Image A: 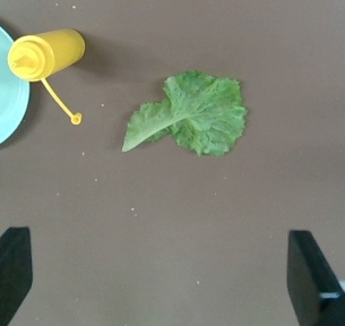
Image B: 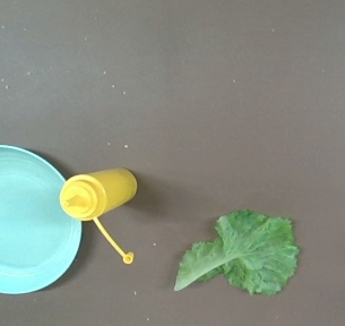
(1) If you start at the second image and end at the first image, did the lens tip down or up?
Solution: down
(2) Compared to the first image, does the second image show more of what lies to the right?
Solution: no
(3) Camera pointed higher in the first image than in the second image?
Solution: no
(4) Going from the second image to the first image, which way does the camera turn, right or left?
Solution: right
